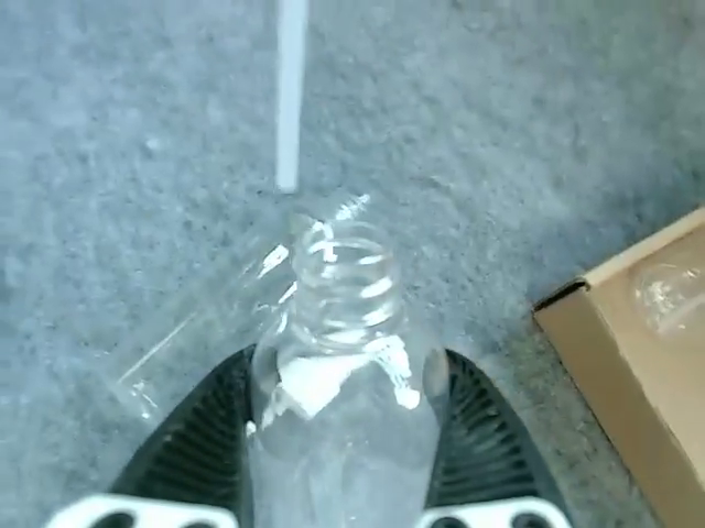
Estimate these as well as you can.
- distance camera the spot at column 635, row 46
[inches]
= 11.3
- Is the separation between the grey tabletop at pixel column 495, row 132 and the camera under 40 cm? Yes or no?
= Yes
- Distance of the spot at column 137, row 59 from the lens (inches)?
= 9.1
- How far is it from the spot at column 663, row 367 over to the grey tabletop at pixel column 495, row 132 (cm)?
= 13.3
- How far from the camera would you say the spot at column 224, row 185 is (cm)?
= 21.7
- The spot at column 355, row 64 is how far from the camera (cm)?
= 25.0
